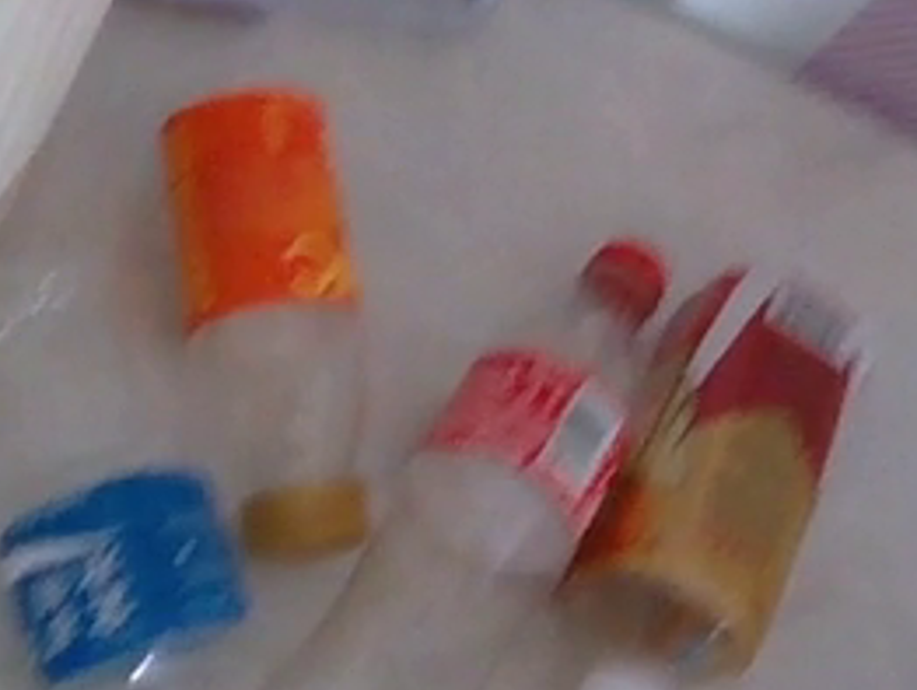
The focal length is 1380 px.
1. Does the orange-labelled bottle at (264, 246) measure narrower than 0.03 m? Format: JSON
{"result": false}
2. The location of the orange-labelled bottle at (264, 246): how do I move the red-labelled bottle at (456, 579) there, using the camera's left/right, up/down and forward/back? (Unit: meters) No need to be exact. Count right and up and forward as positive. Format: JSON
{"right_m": -0.06, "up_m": 0.10, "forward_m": 0.00}
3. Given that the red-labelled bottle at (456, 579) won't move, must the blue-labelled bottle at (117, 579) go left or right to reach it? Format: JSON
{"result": "right"}
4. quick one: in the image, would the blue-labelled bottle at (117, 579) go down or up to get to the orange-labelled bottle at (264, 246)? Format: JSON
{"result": "up"}
